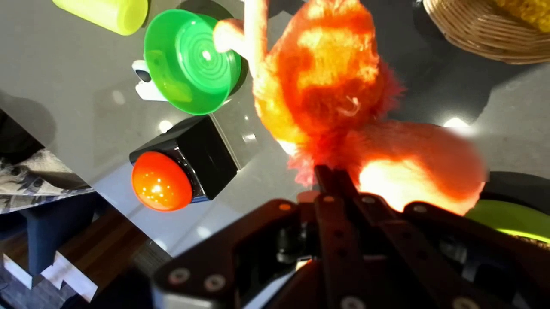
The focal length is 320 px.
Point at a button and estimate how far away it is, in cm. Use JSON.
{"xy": [168, 178], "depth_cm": 38.7}
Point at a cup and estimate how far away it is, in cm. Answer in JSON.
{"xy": [178, 47], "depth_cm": 40.1}
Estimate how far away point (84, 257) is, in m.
2.17
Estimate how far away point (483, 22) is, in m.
0.23
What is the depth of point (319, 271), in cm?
8.9
